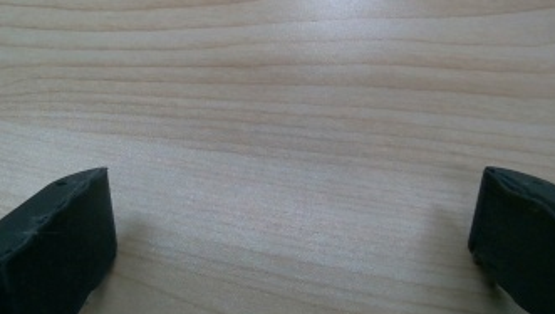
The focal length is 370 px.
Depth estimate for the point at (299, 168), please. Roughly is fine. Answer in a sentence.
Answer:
The distance from the camera to the point at (299, 168) is 11 cm.
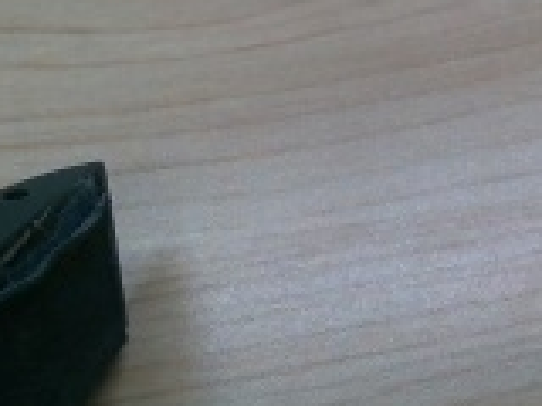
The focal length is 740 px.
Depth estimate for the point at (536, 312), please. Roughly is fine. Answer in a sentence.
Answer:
The distance from the camera to the point at (536, 312) is 9 cm.
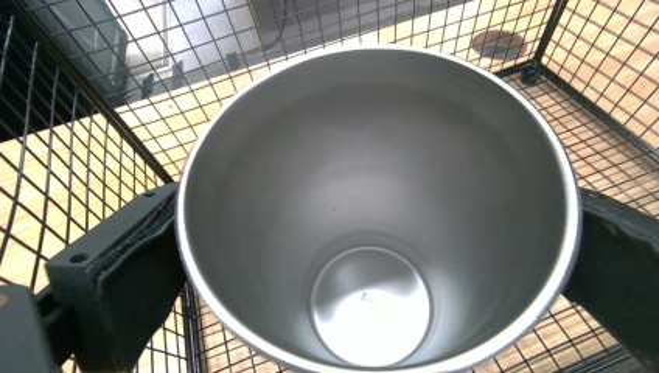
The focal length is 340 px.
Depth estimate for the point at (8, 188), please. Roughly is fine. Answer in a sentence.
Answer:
The distance from the camera to the point at (8, 188) is 29 cm.
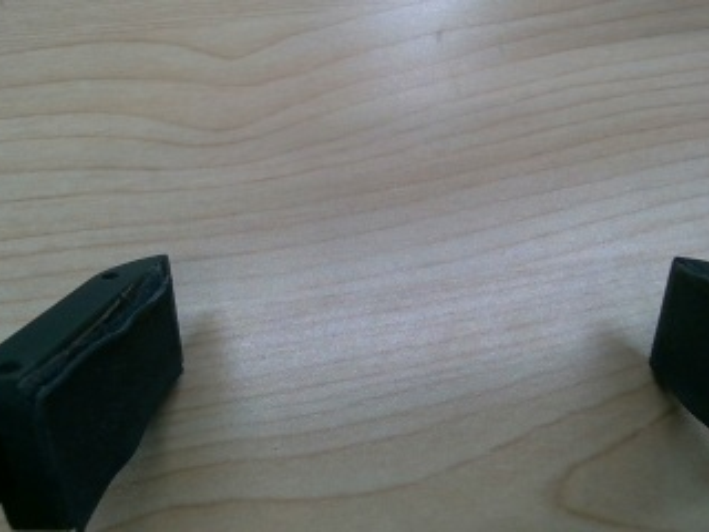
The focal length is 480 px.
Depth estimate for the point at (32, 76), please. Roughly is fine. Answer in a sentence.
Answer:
The distance from the camera to the point at (32, 76) is 13 cm.
